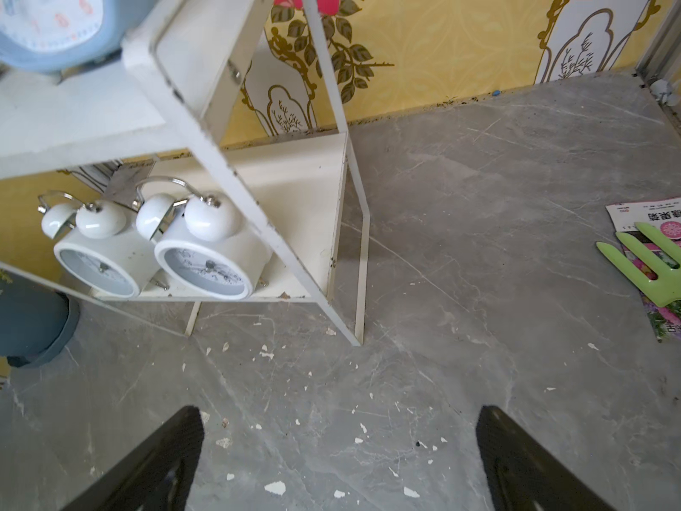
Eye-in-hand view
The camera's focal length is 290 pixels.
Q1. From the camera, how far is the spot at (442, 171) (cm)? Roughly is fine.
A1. 50 centimeters

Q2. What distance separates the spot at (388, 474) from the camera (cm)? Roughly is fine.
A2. 32 centimeters

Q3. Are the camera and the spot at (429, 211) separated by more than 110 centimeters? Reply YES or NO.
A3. NO

